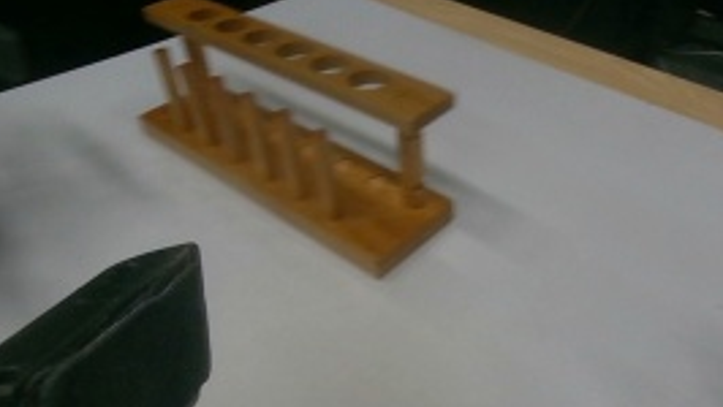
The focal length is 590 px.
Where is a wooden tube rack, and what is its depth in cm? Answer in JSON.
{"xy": [365, 204], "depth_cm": 35.0}
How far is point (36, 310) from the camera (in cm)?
30.8
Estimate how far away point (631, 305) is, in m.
0.31
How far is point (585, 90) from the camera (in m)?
0.48
